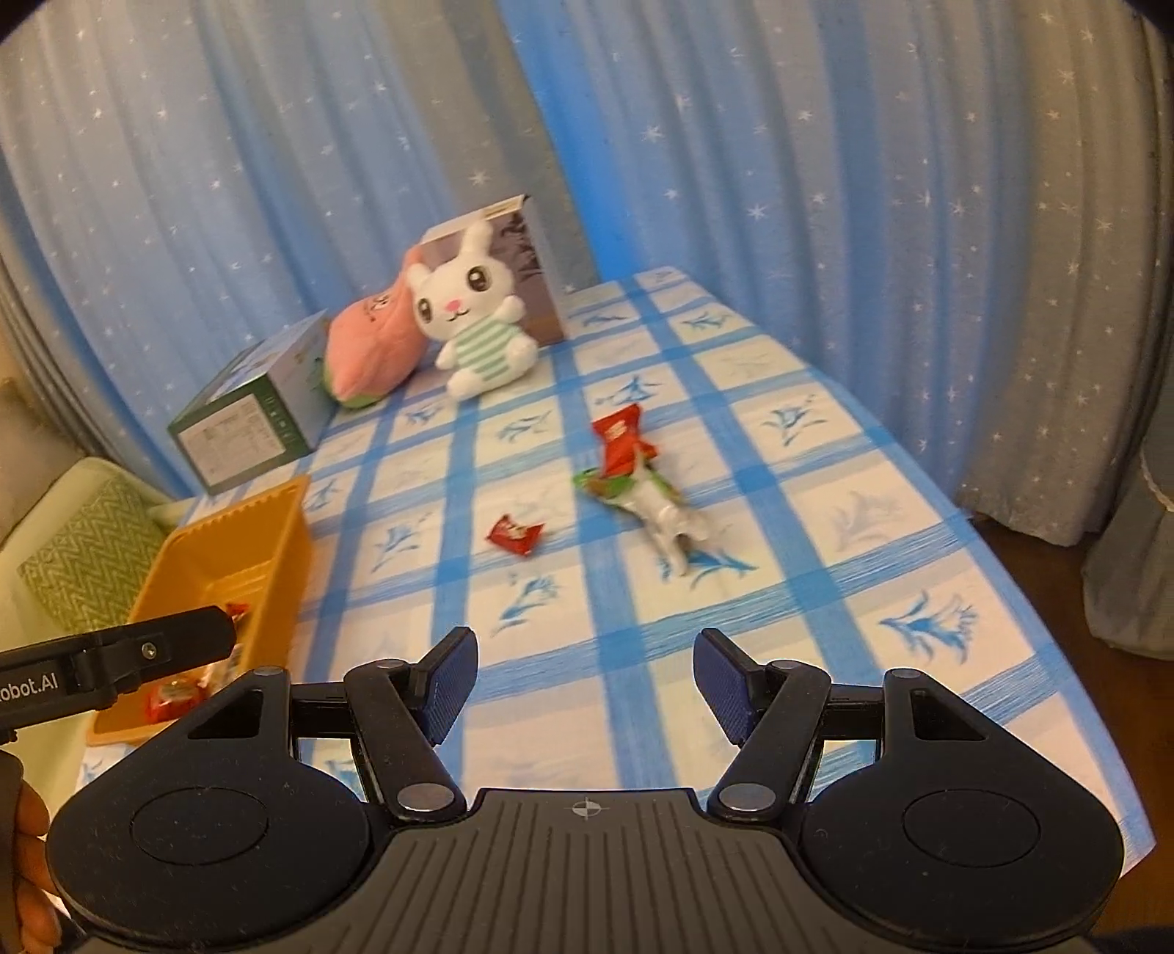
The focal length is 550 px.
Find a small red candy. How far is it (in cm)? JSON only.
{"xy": [515, 533], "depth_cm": 40.5}
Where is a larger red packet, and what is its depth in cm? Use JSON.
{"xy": [622, 438], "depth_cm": 44.3}
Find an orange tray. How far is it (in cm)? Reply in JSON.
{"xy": [243, 529], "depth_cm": 48.8}
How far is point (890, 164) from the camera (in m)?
0.639
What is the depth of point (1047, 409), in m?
0.849
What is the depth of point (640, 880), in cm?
4.5
